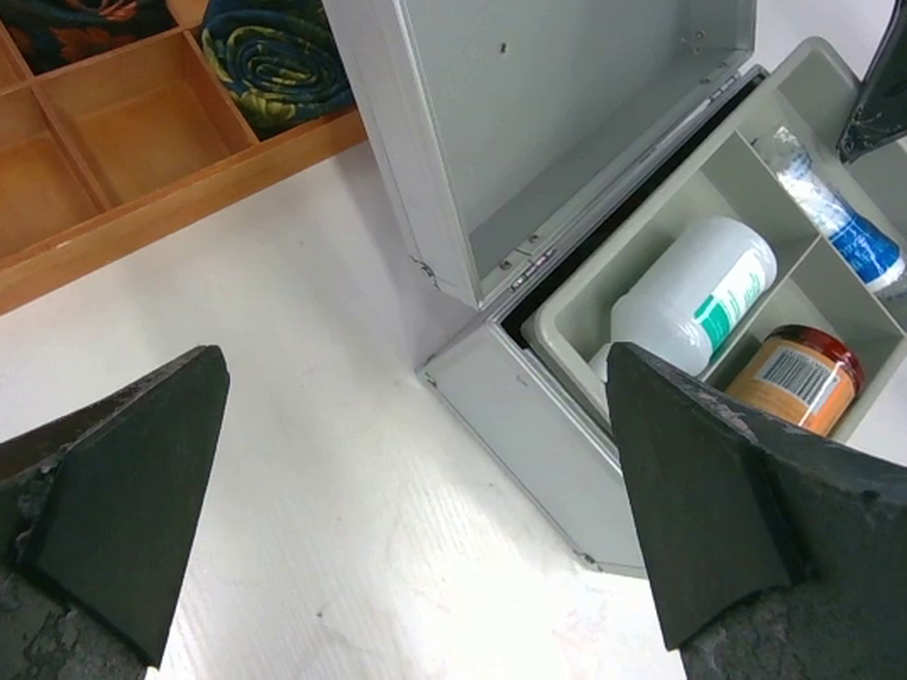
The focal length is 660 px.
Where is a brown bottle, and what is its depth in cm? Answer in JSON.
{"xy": [794, 376], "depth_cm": 28.2}
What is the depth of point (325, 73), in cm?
39.4
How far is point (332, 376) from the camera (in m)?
0.378
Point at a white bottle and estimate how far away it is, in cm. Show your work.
Location: (694, 291)
Endpoints: (641, 277), (725, 342)
Size in pixels = √((725 − 641)² + (342 − 277)²) = 106 px
Actual size ≈ 4.4 cm
Depth = focal length × actual size ÷ size in pixels = 660 × 4.4 ÷ 106 = 27.4 cm
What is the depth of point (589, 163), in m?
0.342
